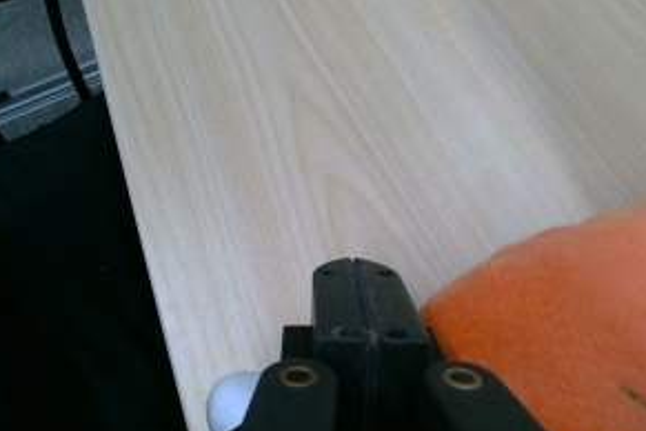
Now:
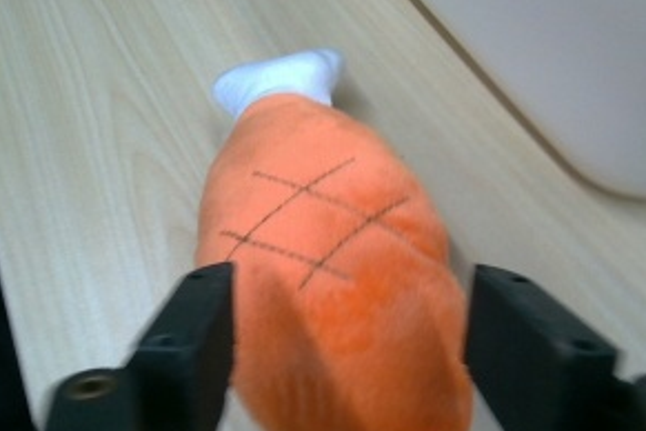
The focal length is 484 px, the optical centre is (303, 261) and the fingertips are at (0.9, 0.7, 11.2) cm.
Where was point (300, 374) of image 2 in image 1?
out of view
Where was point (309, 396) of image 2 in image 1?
out of view
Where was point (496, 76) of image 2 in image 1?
out of view
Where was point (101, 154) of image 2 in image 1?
[282, 174]
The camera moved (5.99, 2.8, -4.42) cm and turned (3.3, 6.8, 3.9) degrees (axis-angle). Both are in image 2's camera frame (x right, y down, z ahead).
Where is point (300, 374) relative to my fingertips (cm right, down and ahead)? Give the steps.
In image 1: out of view, so can't triangulate
Depth by eye ≈ 12.0 cm
Right of the camera = (x − centre x) × depth ÷ focal length = (300 − 303) × 12.0 ÷ 484 = -0.1 cm
Down from the camera = (y − centre y) × depth ÷ focal length = (374 − 261) × 12.0 ÷ 484 = 2.8 cm
Offset = (right, down, depth) − fingertips = (-0.1, 2.8, 12.0) − (0.9, 0.7, 11.2) = (-1.0, 2.1, 0.8) cm
Would the fingertips close on that exact spot? no
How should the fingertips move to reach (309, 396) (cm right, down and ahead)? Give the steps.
In image 1: out of view, so can't triangulate
Depth by eye ≈ 11.9 cm
Right of the camera = (x − centre x) × depth ÷ focal length = (309 − 303) × 11.9 ÷ 484 = 0.1 cm
Down from the camera = (y − centre y) × depth ÷ focal length = (396 − 261) × 11.9 ÷ 484 = 3.3 cm
Offset = (right, down, depth) − fingertips = (0.1, 3.3, 11.9) − (0.9, 0.7, 11.2) = (-0.8, 2.6, 0.7) cm
Would the fingertips close on that exact spot? no
